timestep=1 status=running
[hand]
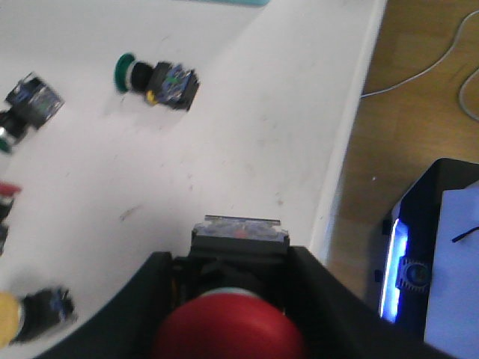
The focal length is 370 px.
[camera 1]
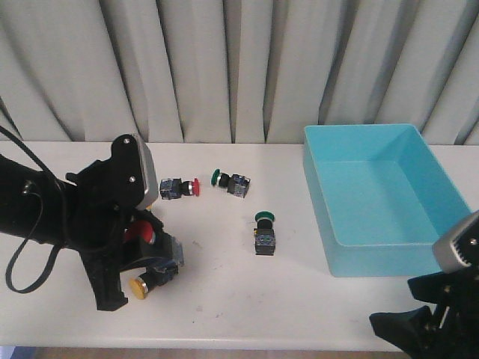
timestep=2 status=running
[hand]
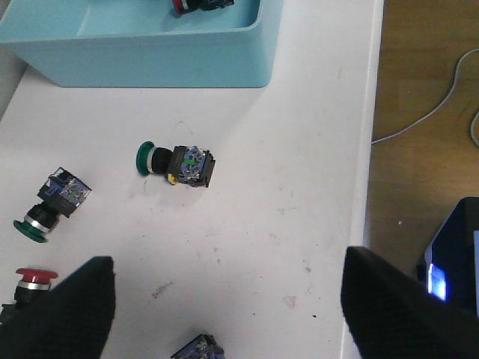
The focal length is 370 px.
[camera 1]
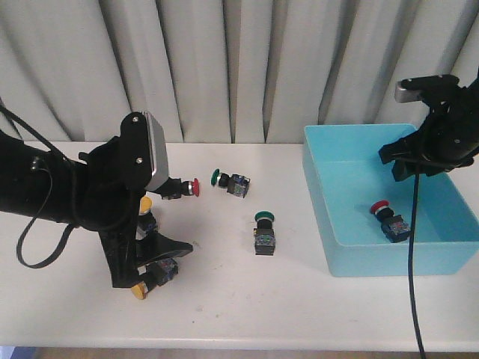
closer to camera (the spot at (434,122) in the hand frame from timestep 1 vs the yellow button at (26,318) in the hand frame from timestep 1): yellow button at (26,318) in the hand frame from timestep 1
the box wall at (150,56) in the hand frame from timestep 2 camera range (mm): 377
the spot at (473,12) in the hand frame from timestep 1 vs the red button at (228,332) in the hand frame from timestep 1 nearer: red button at (228,332) in the hand frame from timestep 1
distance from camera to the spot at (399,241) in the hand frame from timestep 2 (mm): 1014
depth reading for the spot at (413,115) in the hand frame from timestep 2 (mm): 1137
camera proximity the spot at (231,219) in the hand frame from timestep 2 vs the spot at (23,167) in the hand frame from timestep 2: spot at (231,219) in the hand frame from timestep 2
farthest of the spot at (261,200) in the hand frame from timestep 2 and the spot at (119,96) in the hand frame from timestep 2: spot at (119,96) in the hand frame from timestep 2
